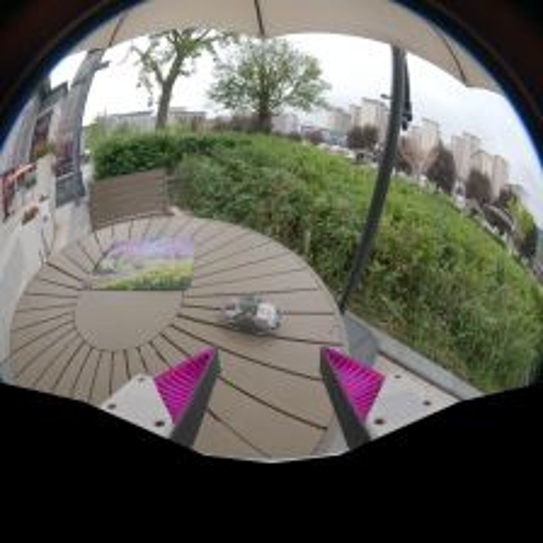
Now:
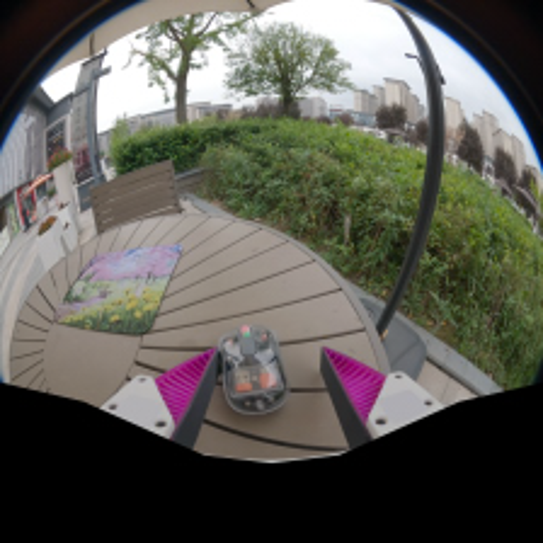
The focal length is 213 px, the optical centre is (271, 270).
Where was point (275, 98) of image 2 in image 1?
[250, 112]
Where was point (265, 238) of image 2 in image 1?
[256, 238]
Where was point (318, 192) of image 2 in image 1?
[284, 208]
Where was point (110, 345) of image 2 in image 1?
[156, 298]
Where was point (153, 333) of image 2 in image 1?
[192, 288]
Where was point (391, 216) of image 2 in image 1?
[347, 232]
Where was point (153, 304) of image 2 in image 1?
[187, 272]
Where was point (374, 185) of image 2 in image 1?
[335, 204]
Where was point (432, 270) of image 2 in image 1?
[383, 278]
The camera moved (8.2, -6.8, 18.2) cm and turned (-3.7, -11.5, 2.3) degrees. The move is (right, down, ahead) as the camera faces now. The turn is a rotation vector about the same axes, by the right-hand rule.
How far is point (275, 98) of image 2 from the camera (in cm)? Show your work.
Match in image 1: (250, 112)
Lens distortion: too large to triangulate
Depth by eye ≈ 466.3 cm
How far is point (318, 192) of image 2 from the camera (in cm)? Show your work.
Match in image 1: (284, 208)
Lens distortion: small
Without the rotation = (284, 208) rotated by (3.7, 11.5, -2.3) degrees = (326, 189)
Disparity in x = 326 − 318 = 8 px, too small to triangulate
Depth by eye ≈ 167.0 cm
